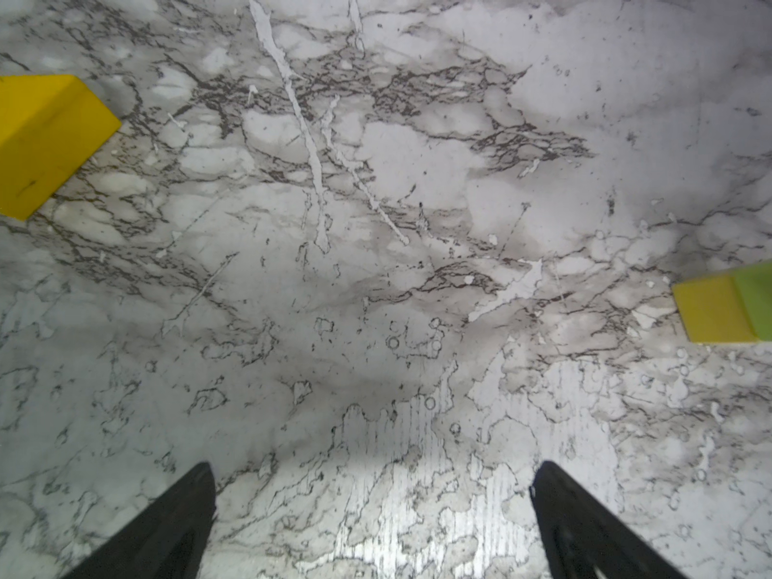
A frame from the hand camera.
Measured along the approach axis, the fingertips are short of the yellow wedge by 7.5 cm.
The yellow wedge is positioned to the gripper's left.
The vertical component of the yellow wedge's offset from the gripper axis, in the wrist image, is 8.2 cm up.
